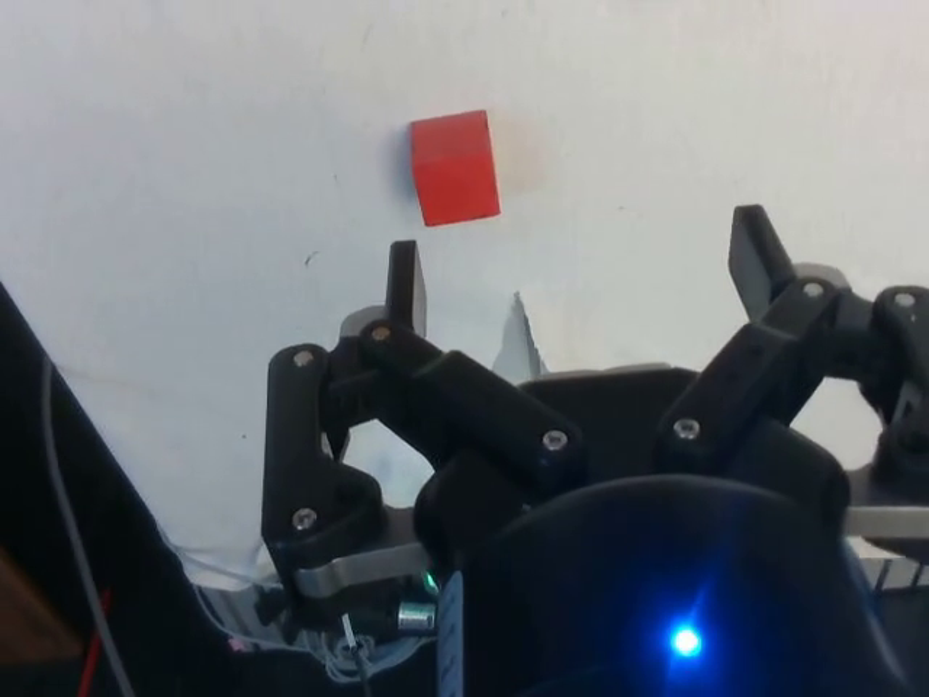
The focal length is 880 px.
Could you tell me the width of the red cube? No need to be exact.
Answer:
Probably around 5 centimeters.
